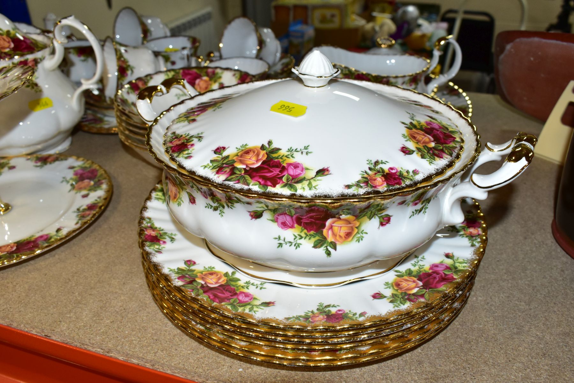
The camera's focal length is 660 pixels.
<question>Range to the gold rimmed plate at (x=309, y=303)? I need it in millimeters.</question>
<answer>Close to 488 millimeters.</answer>
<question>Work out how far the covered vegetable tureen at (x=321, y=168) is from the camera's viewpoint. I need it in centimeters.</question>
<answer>Looks like 45.3 centimeters.</answer>
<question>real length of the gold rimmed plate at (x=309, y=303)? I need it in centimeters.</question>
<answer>Roughly 24.1 centimeters.</answer>
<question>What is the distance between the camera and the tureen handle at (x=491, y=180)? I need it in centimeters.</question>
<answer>Close to 45.1 centimeters.</answer>
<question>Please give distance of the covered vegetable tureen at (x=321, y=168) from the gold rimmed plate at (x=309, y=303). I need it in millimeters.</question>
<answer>approx 104 millimeters</answer>
